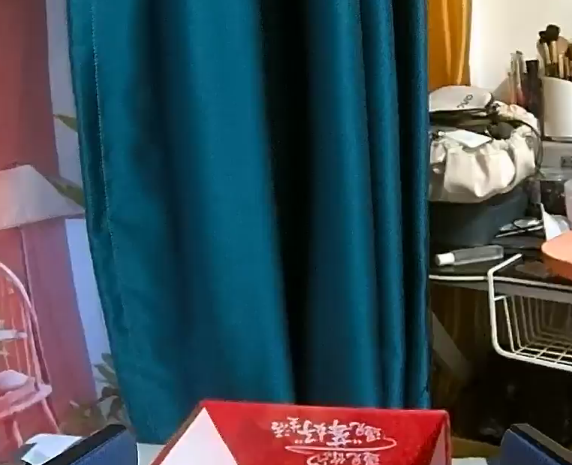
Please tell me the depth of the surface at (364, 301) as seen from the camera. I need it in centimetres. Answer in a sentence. The surface at (364, 301) has a depth from the camera of 70.9cm.
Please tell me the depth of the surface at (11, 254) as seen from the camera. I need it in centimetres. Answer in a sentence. The surface at (11, 254) has a depth from the camera of 108.4cm.
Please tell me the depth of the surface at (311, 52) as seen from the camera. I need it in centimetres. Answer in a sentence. The surface at (311, 52) has a depth from the camera of 64.4cm.
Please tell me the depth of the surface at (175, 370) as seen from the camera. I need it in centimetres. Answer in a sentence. The surface at (175, 370) has a depth from the camera of 76.9cm.
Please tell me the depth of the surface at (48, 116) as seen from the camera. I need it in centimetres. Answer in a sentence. The surface at (48, 116) has a depth from the camera of 112.2cm.
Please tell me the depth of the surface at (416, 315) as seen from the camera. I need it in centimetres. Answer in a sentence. The surface at (416, 315) has a depth from the camera of 76.9cm.
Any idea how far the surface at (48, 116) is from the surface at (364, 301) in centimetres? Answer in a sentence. The distance of the surface at (48, 116) from the surface at (364, 301) is about 81.3cm.
